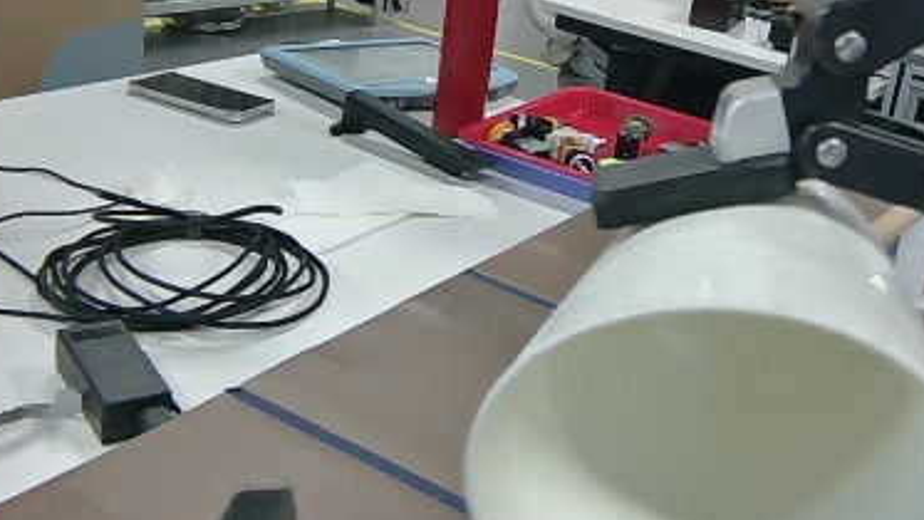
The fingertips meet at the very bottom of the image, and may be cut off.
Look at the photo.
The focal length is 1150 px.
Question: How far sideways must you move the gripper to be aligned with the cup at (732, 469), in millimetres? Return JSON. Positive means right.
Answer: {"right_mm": 17}

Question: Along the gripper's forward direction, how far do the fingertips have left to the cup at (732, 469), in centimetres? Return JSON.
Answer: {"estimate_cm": 3.9}

